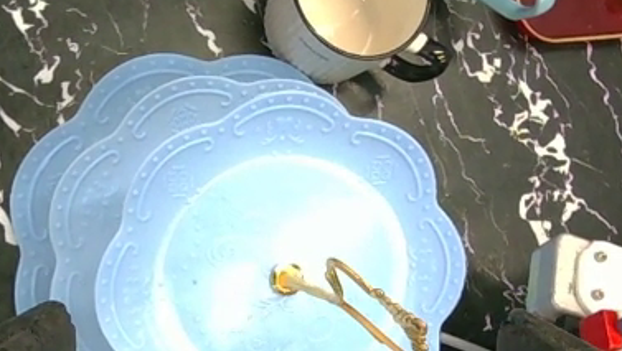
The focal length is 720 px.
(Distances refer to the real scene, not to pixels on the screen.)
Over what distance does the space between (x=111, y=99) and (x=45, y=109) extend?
0.066m

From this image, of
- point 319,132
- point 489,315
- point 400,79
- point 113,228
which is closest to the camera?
point 113,228

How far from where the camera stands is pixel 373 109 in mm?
536

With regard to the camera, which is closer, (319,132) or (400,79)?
(319,132)

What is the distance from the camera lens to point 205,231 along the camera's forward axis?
28.9 cm

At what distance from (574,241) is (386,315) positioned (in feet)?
0.341

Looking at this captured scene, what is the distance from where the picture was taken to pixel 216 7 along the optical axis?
0.510 metres

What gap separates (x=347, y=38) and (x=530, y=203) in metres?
0.227

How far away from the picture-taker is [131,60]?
0.444 metres

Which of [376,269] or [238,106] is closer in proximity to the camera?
[238,106]

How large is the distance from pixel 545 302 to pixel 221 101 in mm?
178

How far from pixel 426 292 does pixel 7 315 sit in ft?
0.961

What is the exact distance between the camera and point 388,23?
438mm

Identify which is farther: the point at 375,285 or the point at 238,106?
the point at 375,285

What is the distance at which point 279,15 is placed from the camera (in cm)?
46.1

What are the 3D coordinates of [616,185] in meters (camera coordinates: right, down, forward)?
(0.248, 0.009, 0.587)

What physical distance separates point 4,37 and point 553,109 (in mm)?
409

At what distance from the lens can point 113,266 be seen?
0.271 metres

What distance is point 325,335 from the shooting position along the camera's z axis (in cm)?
30.8

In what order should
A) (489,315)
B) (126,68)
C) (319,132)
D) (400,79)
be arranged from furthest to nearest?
(489,315)
(400,79)
(126,68)
(319,132)

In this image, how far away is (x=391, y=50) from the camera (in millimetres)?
437

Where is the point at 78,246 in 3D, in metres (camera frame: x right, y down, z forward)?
(-0.101, 0.031, 0.305)

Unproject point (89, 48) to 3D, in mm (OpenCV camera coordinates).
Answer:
(-149, -85, 485)
